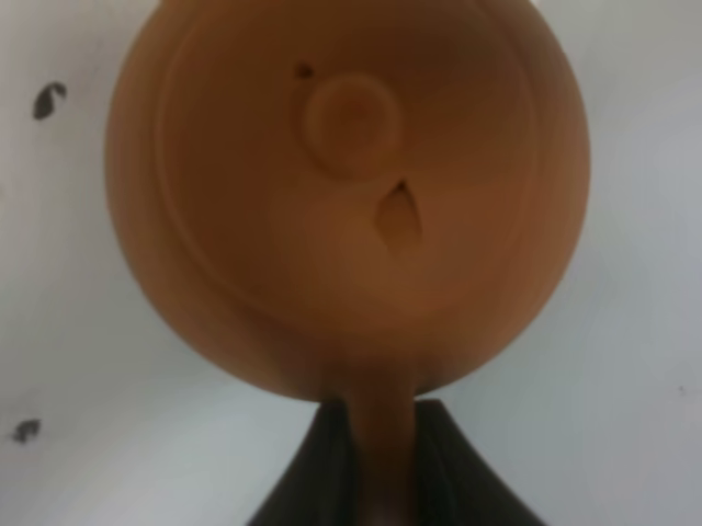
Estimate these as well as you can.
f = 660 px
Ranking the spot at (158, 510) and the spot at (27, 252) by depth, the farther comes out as the spot at (158, 510).
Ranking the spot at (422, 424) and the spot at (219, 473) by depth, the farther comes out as the spot at (219, 473).
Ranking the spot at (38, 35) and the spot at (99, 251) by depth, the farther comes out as the spot at (99, 251).
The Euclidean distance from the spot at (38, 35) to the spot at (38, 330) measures 7 centimetres.
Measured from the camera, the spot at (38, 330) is 18 centimetres away.
